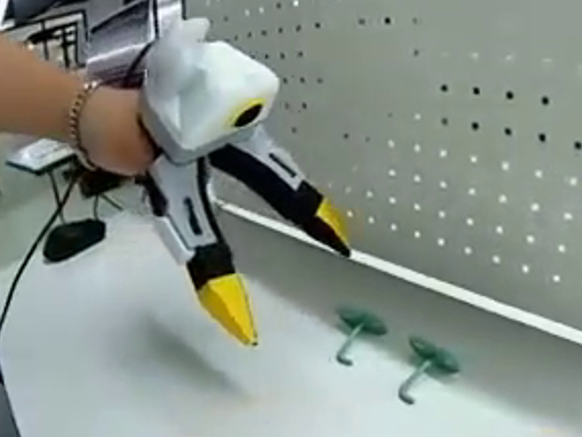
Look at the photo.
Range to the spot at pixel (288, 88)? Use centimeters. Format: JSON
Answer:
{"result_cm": 42}
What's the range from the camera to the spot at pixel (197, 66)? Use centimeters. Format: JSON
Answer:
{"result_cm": 24}
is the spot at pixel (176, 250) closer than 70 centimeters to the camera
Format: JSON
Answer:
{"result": true}
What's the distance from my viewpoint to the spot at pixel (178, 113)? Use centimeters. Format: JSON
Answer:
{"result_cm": 25}
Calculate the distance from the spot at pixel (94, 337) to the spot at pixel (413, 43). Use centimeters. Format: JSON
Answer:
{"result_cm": 37}
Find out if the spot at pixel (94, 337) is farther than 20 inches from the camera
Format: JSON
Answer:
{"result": false}
